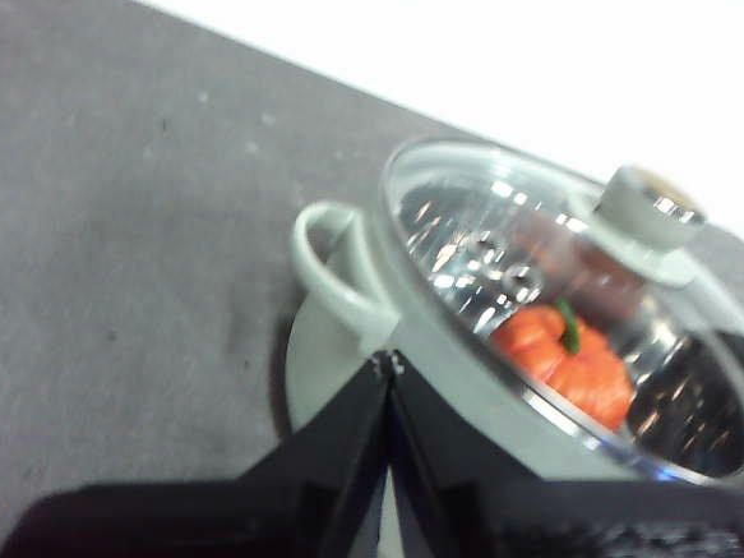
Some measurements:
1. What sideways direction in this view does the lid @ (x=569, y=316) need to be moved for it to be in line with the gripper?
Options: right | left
left
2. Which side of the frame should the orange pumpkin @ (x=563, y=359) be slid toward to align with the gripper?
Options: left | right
left
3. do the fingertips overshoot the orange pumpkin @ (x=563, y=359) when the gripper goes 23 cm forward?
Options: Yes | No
Yes
